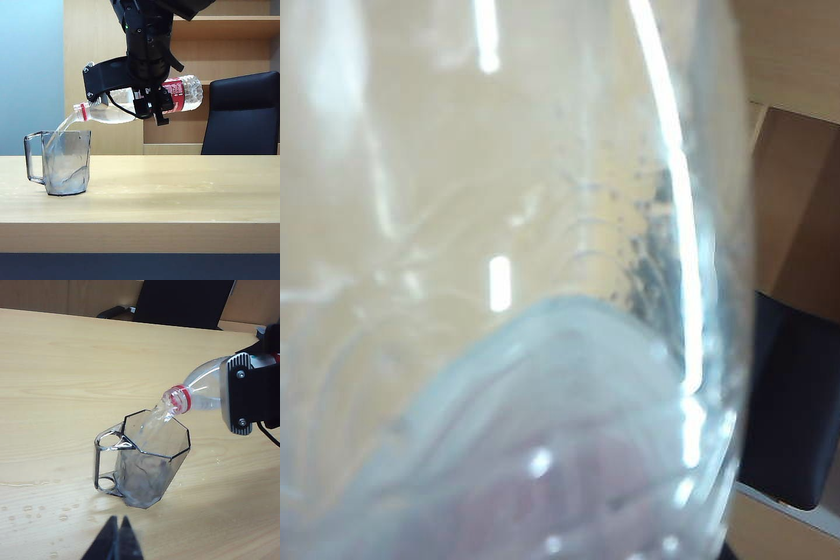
distance from camera to the surface at x=800, y=202?
1.36 meters
So how far away from us is the surface at x=807, y=141 in this picture?
1.31 meters
How far is the surface at x=801, y=290 from me, looking through this camera?
1.44 meters
Which is closest to the camera between the surface at x=815, y=281 and the surface at x=749, y=38?
the surface at x=749, y=38
Find the distance between the surface at x=800, y=202 and the surface at x=807, y=141.
0.15 meters
Depth of the surface at x=793, y=67 from the viewer?
1.07 meters
Where along the depth axis is the surface at x=820, y=252, counting from the camera?
1.38 meters
